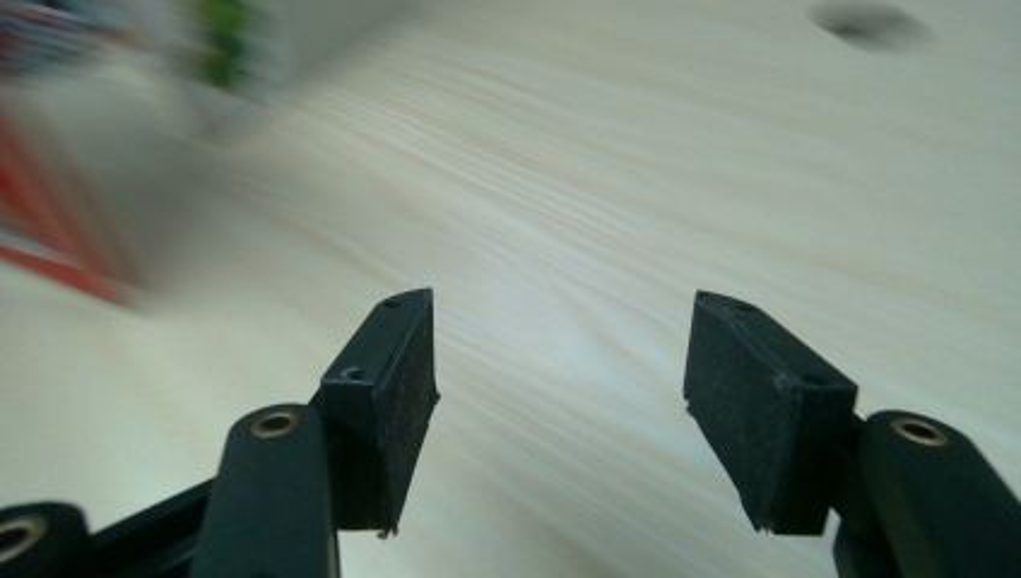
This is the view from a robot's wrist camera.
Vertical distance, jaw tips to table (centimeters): 7.2
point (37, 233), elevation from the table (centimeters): 3.7
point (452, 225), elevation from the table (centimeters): 0.0
